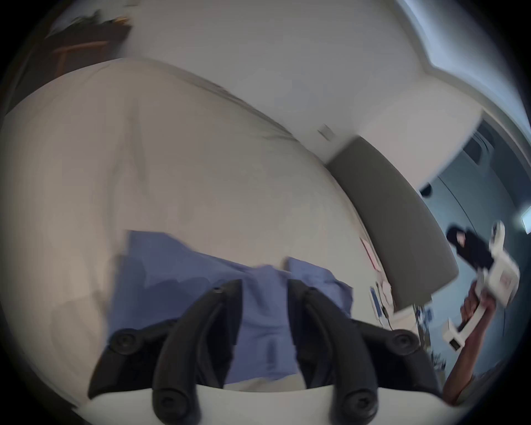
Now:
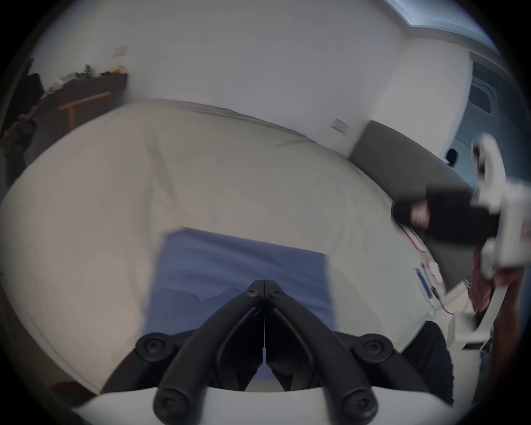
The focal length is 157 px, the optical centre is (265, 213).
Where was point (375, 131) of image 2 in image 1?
[360, 148]
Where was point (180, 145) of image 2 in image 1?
[162, 116]
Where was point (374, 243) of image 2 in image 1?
[338, 258]
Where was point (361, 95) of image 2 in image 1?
[357, 110]
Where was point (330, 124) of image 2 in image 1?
[317, 128]
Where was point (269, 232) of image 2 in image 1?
[243, 238]
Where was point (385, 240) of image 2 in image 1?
[348, 256]
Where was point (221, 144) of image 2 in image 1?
[206, 124]
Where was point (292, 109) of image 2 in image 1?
[285, 104]
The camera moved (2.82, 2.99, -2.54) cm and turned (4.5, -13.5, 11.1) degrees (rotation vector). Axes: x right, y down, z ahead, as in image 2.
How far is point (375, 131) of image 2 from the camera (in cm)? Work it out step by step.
Match in image 1: (360, 148)
Lens distortion: too large to triangulate
Depth ≈ 110.1 cm
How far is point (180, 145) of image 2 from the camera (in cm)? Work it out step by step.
Match in image 1: (162, 116)
Lens distortion: too large to triangulate
Depth ≈ 41.1 cm
